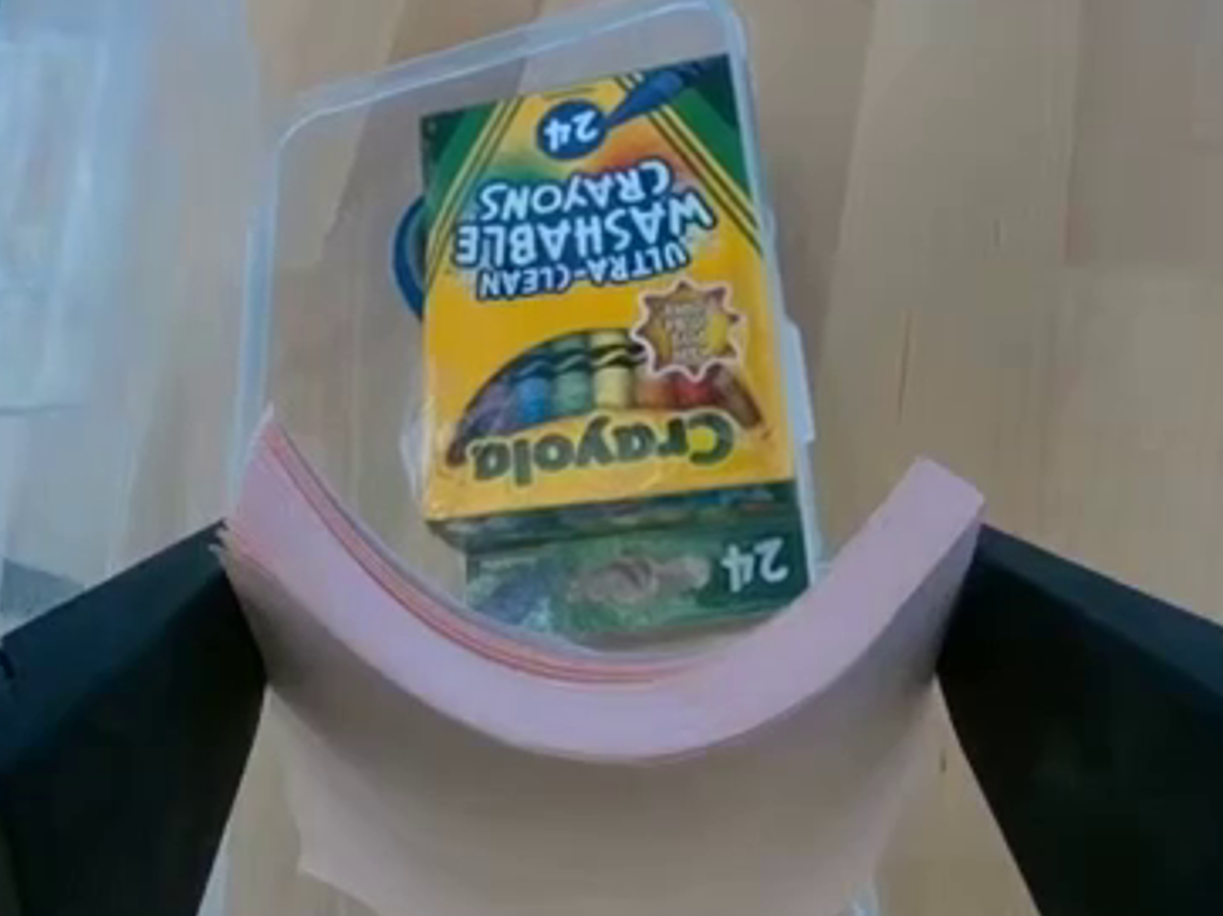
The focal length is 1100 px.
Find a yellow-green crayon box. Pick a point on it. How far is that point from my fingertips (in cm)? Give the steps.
Where the fingertips would meet: at (600, 583), depth ~ 11.0 cm
Yellow-green crayon box: at (606, 410), depth ~ 21.1 cm
Ahead = object depth - fingertip depth = 21.1 - 11.0 = 10.1 cm
Right of the fingertips ~ 1.0 cm
Down from the fingertips ~ -1.6 cm
Straight-line distance = sqrt(ahead**2 + right**2 + down**2) = sqrt(10.1**2 + 1.0**2 + (-1.6)**2) = 10.3 cm
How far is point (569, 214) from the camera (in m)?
0.229
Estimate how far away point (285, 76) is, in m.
0.347
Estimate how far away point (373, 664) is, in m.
0.083
